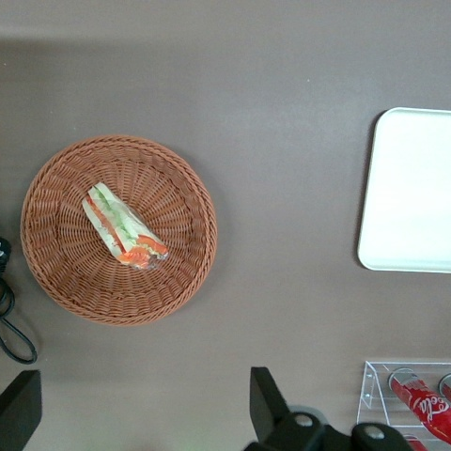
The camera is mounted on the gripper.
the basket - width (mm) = 299
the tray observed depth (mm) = 604
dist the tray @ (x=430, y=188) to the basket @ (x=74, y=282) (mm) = 606
